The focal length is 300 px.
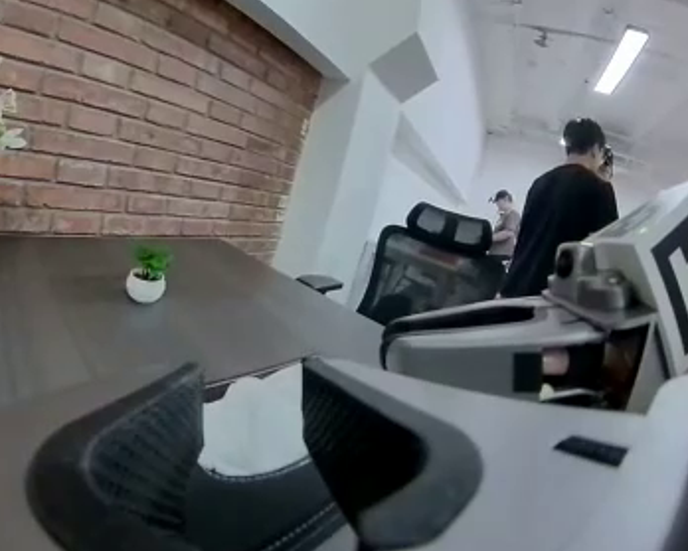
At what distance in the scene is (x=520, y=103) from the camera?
13.424 feet

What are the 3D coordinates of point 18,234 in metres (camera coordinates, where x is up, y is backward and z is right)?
(0.057, -0.370, -0.646)

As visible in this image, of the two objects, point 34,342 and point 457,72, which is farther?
point 457,72

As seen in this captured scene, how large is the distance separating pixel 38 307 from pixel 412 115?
1.83 m

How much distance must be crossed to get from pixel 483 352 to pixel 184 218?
0.82m

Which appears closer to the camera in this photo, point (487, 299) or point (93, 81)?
point (93, 81)

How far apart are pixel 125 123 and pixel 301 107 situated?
68.0 centimetres

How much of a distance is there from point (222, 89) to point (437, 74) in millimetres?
974

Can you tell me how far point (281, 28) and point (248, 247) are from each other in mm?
747

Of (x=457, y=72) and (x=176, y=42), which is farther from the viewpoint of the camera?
(x=457, y=72)

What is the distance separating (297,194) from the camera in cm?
113.0

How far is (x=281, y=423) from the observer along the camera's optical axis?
197mm

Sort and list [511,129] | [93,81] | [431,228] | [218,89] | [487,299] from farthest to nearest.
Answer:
[511,129] → [431,228] → [487,299] → [218,89] → [93,81]

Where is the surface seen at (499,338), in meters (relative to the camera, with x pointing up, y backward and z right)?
(-0.030, -0.139, 0.071)

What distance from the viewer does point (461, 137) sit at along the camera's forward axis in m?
3.15

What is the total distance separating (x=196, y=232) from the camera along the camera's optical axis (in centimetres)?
81.0

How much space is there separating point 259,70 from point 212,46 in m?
0.20

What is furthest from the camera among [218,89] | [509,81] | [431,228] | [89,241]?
[509,81]

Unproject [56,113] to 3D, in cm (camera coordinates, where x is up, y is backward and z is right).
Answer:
(30.8, -34.5, -54.8)

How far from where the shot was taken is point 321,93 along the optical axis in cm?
103.5

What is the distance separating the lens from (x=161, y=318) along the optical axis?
15.51 inches

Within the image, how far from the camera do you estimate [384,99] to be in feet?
3.76

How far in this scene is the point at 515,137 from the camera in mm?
4926
